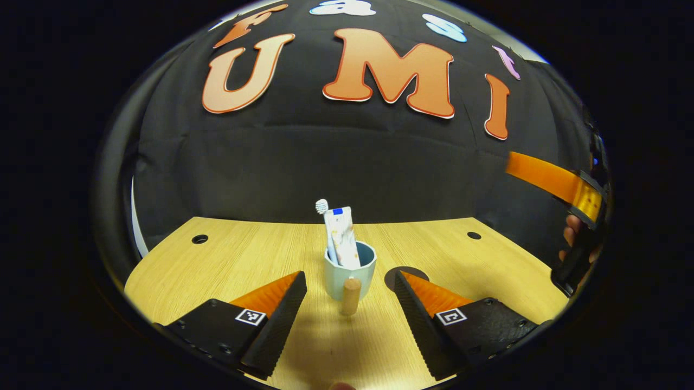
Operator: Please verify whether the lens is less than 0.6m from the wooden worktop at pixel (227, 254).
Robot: Yes.
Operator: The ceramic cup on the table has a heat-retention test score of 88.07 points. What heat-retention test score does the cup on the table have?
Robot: The cup has a heat-retention test score of 88.07 points.
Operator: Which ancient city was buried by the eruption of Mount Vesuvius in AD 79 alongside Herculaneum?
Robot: The city of Pompeii was buried by that eruption.
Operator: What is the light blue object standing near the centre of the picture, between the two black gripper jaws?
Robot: A cup with a handle
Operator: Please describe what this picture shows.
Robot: A fisheye view shows a gripper's two jaws in front of a light blue cup holding a toothbrush and a tube on a wooden table, with large letters on a black cloth backdrop behind.
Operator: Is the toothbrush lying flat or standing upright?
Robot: Standing upright
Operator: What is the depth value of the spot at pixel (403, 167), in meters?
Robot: 0.472m.
